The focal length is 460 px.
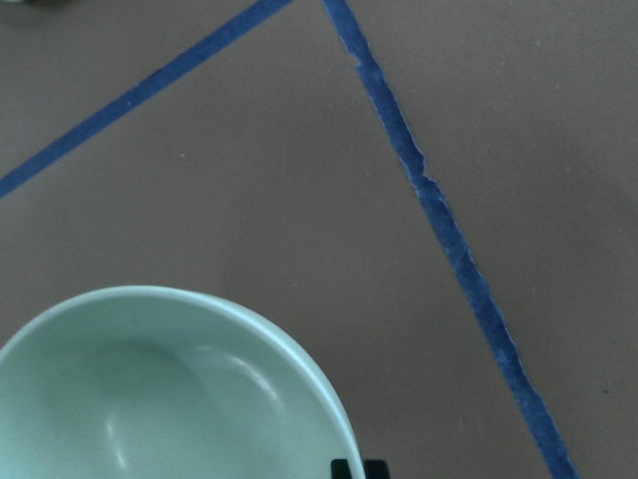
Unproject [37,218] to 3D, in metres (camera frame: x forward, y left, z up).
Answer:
(0.255, 0.157, 0.011)

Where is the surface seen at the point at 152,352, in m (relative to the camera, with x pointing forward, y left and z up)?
(0.197, 0.072, -0.049)

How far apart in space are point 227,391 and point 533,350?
128 millimetres

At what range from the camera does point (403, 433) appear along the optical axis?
0.20m

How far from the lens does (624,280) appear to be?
0.573 feet

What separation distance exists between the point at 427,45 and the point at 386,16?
22 mm

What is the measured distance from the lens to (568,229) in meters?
0.18

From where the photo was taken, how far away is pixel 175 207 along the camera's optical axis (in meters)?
0.23

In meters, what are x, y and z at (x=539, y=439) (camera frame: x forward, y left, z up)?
(0.185, -0.088, -0.081)

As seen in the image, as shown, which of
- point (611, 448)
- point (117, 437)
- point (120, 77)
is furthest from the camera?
point (120, 77)

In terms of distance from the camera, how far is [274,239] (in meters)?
0.21

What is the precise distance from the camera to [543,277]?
183 mm

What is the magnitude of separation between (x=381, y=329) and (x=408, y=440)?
0.05 metres

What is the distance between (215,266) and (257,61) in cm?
9.9

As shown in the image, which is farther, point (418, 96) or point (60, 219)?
point (60, 219)

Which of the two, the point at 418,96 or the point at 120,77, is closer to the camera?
the point at 418,96

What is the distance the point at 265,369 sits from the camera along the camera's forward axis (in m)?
0.20

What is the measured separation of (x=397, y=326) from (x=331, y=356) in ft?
0.11

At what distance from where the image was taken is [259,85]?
0.21 metres

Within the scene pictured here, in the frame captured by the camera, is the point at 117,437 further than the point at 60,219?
No

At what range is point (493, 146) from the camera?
7.33 inches

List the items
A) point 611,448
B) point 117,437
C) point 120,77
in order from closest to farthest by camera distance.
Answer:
1. point 611,448
2. point 117,437
3. point 120,77

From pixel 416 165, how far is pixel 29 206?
212mm
